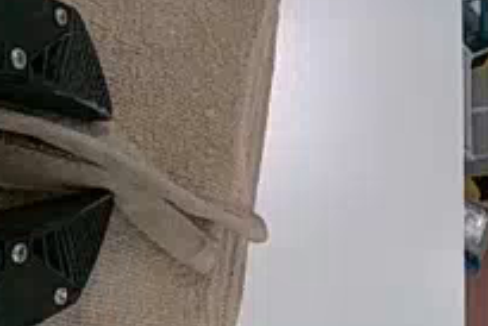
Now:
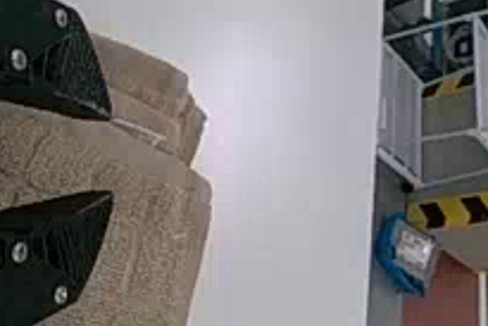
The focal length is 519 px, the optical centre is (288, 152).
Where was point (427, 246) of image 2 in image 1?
[480, 219]
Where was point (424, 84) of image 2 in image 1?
[474, 54]
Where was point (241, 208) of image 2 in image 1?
[348, 173]
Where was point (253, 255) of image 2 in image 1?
[362, 222]
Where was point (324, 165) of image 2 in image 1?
[420, 129]
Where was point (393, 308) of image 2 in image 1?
hidden
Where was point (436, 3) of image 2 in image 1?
out of view
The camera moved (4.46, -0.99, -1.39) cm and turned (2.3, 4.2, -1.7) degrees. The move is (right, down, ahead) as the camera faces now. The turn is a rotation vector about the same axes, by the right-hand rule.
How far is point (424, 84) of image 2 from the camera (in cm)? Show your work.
Same point in image 1: (474, 54)
Lens distortion: small
Without the rotation = (474, 54) rotated by (-2.3, -4.2, 1.7) degrees = (433, 82)
Shift in x = 433 - 424 = 9 px, too small to triangulate
Estimated depth ≈ 256.9 cm
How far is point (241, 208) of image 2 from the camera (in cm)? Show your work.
Same point in image 1: (348, 173)
Lens distortion: small
Without the rotation = (348, 173) rotated by (-2.3, -4.2, 1.7) degrees = (309, 195)
Shift in x = 309 - 241 = 68 px
Pixels from centre = 309 - 288 = 21 px
Depth = (focal length × move right - pixels from centre × move ahead) / shift = (519 × 4.46 - 21 × (-1.39)) / 68 = (2314.74 - (-29.19)) / 68 = 2343.93 / 68 = 34.5 cm
